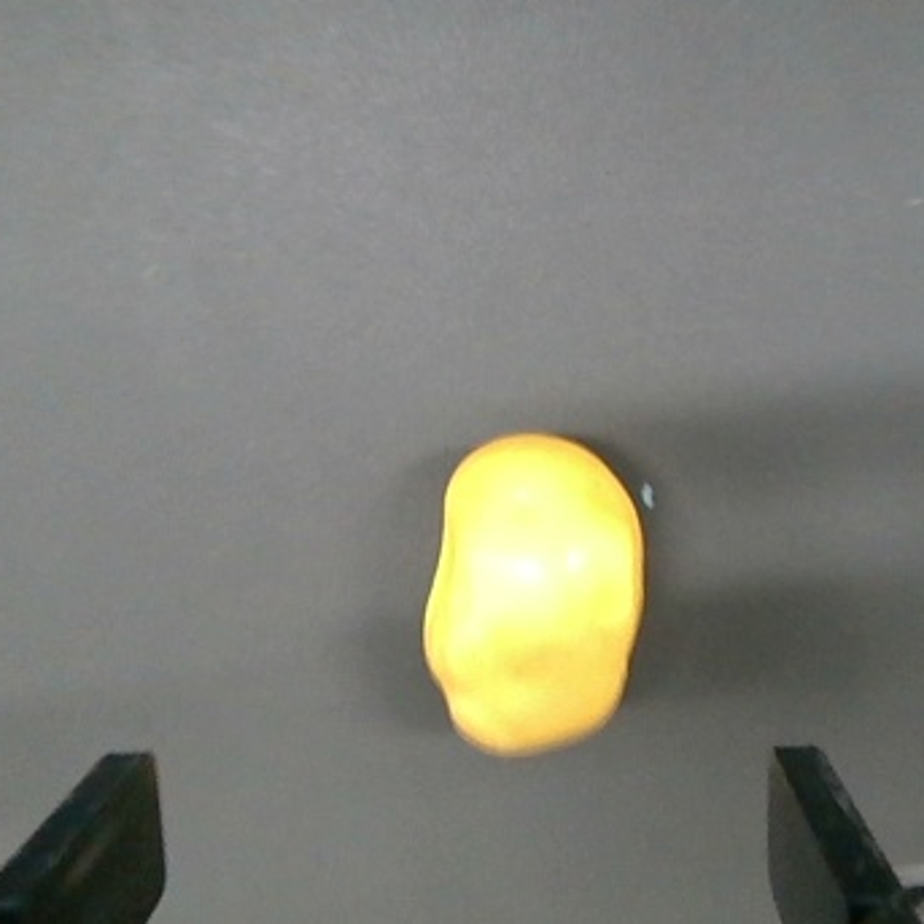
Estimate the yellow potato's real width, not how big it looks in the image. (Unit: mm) ~59 millimetres
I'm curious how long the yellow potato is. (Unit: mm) ~91 millimetres
